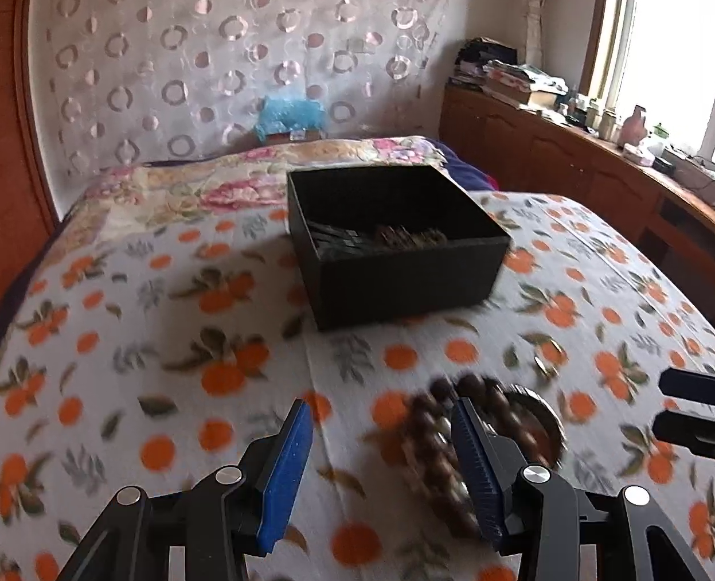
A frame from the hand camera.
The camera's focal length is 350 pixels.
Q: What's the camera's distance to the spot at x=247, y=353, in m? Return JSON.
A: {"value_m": 0.202}
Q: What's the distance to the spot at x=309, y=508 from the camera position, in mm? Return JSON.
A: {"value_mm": 136}
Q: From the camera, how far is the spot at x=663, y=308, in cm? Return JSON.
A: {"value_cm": 26.3}
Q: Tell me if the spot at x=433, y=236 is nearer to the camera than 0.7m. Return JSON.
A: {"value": true}
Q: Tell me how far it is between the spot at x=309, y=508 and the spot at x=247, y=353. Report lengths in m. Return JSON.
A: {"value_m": 0.099}
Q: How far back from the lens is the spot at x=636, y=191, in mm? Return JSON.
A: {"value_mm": 984}
